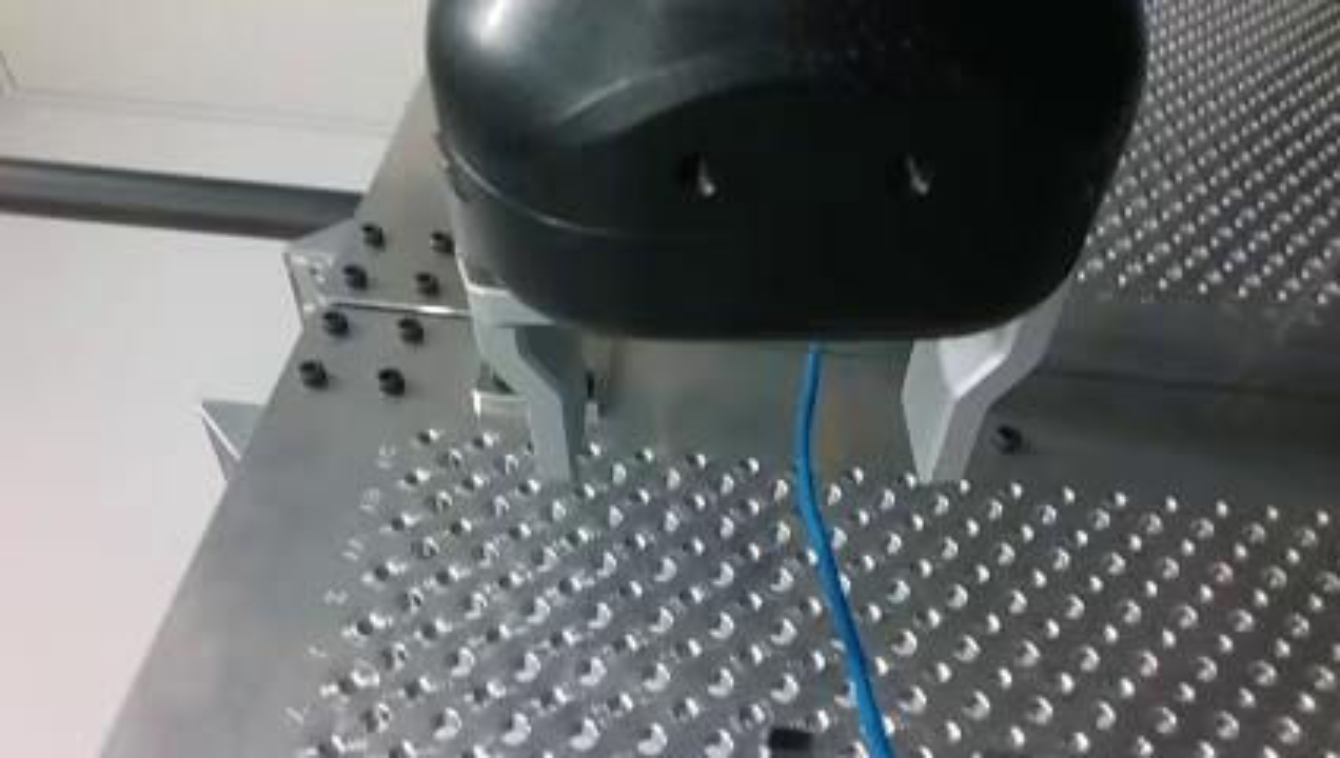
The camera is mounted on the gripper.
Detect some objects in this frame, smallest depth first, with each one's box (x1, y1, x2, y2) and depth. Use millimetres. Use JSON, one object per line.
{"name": "black screw", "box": [376, 370, 405, 395], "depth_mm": 367}
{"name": "black screw", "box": [297, 360, 329, 388], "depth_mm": 368}
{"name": "metal bracket", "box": [196, 401, 265, 480], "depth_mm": 370}
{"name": "black screw", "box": [992, 426, 1024, 455], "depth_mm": 374}
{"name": "metal bracket", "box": [284, 221, 354, 319], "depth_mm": 452}

